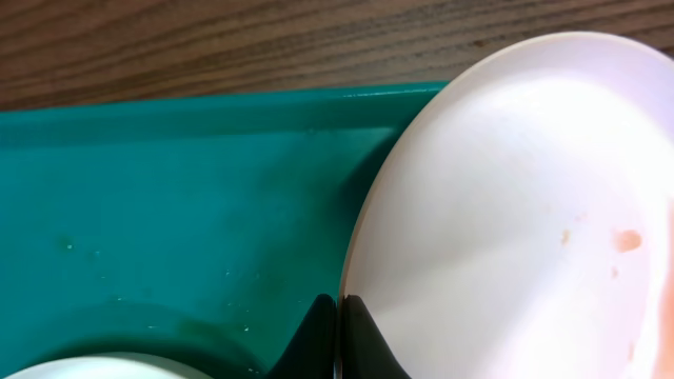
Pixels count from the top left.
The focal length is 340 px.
The camera sees the surface at (340, 171) at a depth of 16.1cm.
The surface at (194, 20) lies at roughly 16.3cm from the camera.
Along the camera's viewing axis, the surface at (599, 260) is 11.8cm out.
The z-distance from the camera to the surface at (268, 263) is 16.3cm.
In this image, the depth of the surface at (594, 207) is roughly 11.8cm.
The surface at (339, 188) appears at a camera distance of 16.1cm.
